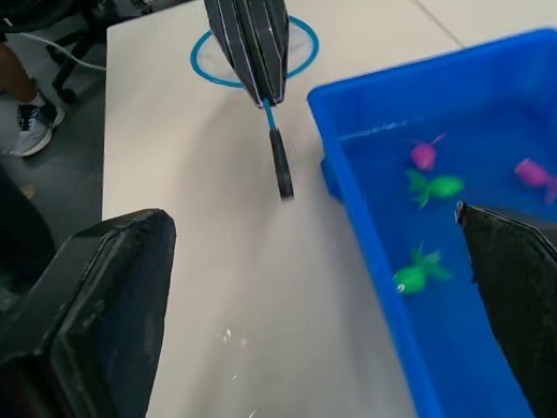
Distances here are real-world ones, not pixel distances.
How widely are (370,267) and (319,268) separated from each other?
0.082 m

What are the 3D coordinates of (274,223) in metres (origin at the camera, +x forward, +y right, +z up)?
(0.336, -0.003, -0.011)

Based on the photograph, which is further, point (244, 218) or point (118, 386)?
point (244, 218)

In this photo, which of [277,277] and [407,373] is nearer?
[407,373]

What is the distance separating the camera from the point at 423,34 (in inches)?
18.21

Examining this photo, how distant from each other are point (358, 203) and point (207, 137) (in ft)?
0.720

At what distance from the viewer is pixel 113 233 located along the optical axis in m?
0.075

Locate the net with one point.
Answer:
(301, 46)

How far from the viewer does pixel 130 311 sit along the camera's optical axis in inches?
2.67

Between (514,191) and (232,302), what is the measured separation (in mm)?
219

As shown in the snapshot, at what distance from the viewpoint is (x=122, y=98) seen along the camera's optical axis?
0.485 m

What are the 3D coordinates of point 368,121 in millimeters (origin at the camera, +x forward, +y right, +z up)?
(336, 73, 70)

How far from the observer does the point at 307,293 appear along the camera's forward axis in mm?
297

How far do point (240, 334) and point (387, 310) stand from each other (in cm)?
11.8

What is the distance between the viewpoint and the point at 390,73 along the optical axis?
30.3 centimetres

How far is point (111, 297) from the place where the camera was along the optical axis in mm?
62

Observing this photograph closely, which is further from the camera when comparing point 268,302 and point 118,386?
point 268,302

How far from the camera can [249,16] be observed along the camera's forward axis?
18.0cm
